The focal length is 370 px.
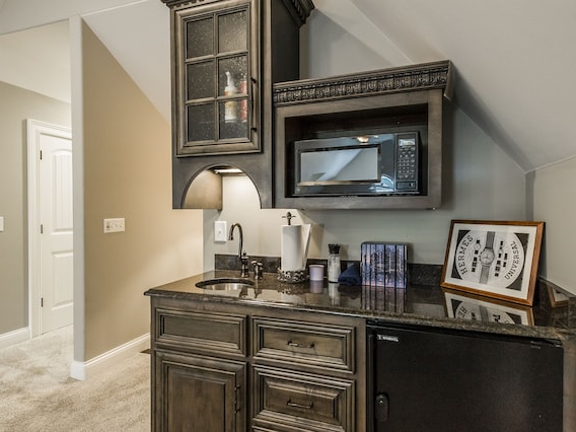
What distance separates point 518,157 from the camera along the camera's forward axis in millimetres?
1739

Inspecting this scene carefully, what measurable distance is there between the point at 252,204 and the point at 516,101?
1503mm

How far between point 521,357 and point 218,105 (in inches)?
66.9

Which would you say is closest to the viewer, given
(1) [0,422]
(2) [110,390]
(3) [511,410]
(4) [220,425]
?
(3) [511,410]

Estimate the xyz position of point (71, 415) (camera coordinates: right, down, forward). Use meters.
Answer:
(-1.34, 1.23, 2.26)

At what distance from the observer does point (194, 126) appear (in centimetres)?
196

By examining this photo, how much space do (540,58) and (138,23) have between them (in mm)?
2582

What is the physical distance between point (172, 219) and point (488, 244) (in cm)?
290

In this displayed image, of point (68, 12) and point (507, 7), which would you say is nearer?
point (507, 7)

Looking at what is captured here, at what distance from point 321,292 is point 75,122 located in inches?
87.8

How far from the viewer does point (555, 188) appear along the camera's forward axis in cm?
140

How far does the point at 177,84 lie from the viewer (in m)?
1.99

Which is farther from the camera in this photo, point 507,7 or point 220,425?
point 220,425

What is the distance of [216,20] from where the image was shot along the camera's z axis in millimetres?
1914

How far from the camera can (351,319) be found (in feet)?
4.86

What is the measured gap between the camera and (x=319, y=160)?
5.96ft

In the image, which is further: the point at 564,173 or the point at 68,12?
the point at 68,12

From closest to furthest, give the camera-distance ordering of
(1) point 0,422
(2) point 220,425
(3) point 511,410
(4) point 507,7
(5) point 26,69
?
(4) point 507,7
(3) point 511,410
(2) point 220,425
(1) point 0,422
(5) point 26,69

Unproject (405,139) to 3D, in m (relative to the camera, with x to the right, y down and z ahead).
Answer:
(0.53, -0.34, 1.65)

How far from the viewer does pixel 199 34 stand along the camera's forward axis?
196cm

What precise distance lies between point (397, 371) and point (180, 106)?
1.66 meters

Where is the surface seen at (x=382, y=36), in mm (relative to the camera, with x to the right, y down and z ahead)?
(523, -994, 2030)

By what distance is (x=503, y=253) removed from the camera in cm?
162
